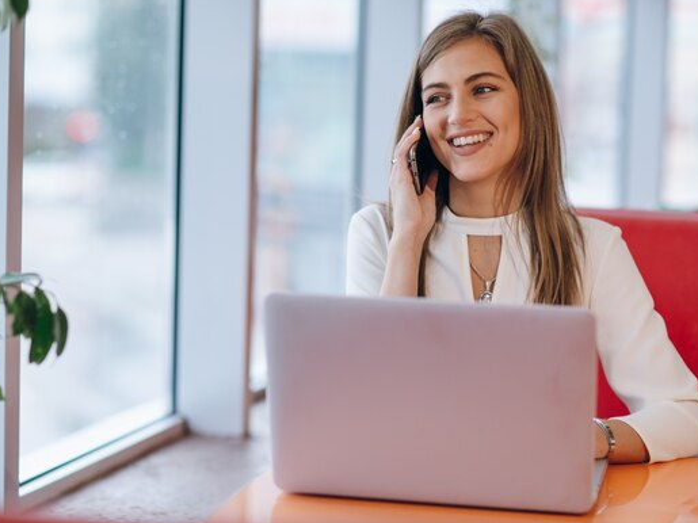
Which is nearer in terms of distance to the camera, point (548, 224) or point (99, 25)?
point (548, 224)

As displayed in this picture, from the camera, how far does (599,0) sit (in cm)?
792

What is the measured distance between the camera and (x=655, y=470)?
1624 millimetres

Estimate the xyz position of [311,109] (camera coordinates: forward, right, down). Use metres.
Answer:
(5.69, -0.19, -0.74)

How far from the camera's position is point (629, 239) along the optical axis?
2411mm

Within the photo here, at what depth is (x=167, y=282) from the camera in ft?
14.8

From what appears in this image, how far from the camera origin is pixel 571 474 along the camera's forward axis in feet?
4.21

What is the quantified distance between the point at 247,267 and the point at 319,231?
1.48 m

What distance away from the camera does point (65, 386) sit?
148 inches

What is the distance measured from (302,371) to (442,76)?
3.26ft

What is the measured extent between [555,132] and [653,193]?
619 cm

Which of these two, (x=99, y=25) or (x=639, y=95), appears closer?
(x=99, y=25)

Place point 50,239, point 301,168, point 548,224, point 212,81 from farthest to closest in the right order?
point 301,168 > point 212,81 > point 50,239 > point 548,224

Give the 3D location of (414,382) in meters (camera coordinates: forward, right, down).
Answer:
(1.25, 0.07, 0.13)

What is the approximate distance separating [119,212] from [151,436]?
81 centimetres

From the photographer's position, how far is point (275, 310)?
49.9 inches

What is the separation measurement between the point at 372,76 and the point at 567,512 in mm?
4419

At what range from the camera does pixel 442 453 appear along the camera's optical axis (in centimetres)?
129

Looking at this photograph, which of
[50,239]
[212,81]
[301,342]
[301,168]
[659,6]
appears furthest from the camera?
[659,6]

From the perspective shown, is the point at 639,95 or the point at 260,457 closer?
the point at 260,457

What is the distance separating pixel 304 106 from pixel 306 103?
0.02 metres

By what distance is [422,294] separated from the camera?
208 centimetres

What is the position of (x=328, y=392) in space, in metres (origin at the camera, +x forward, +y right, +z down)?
(1.28, -0.02, 0.14)
